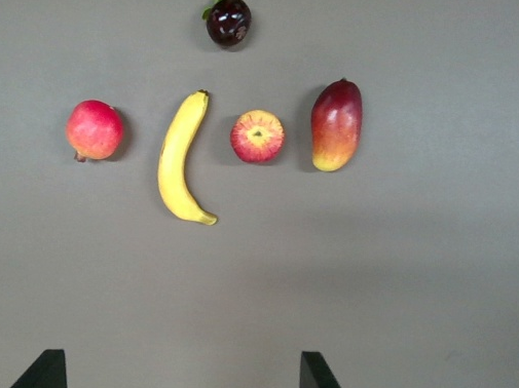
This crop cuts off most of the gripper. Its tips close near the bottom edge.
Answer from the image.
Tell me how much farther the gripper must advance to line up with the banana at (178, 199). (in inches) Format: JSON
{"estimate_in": 16.3}
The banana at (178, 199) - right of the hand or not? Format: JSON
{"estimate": false}
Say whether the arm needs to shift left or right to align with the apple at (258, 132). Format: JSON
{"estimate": "right"}
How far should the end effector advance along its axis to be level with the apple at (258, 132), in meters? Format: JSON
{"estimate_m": 0.371}
